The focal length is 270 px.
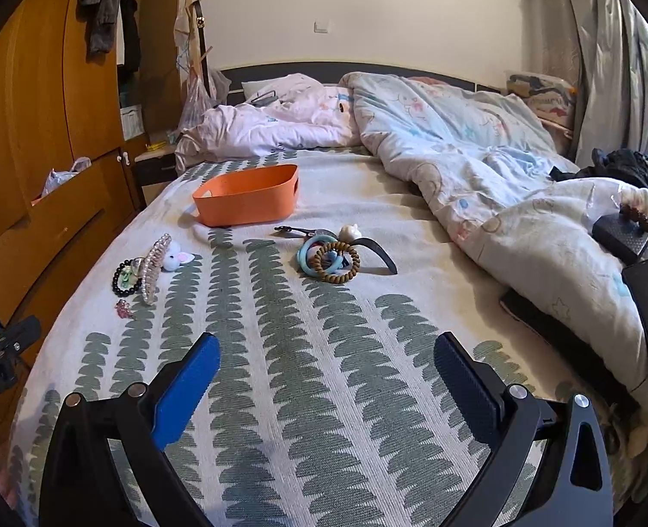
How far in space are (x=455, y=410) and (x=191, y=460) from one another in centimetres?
22.5

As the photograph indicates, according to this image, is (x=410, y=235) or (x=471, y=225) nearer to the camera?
(x=471, y=225)

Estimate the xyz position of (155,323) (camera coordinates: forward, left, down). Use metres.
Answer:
(0.281, 0.212, 0.076)

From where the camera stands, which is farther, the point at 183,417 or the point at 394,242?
the point at 394,242

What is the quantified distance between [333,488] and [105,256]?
548 mm

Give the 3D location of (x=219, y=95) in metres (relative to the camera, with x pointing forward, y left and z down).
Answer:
(1.180, 0.581, -0.925)

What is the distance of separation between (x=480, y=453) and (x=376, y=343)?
0.473ft

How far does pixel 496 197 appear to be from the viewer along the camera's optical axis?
0.375m

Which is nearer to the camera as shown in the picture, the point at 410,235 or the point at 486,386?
the point at 486,386

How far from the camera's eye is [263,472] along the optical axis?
15.1 centimetres

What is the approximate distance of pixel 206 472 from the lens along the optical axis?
0.483ft

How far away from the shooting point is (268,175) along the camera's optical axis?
1.773 feet

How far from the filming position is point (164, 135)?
1.445 metres

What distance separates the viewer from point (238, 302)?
1.022 feet

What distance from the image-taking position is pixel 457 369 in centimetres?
8.2

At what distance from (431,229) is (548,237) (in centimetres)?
20.4

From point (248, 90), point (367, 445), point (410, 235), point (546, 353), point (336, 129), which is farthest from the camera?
point (248, 90)

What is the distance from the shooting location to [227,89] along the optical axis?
45.52 inches

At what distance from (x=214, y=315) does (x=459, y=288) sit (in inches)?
11.94

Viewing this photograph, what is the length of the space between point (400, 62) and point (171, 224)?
1701mm

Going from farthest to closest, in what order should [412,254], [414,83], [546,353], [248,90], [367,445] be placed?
1. [248,90]
2. [414,83]
3. [412,254]
4. [546,353]
5. [367,445]

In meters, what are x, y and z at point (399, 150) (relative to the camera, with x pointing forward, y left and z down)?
(0.657, -0.205, -0.306)

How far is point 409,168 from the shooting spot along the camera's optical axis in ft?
1.758
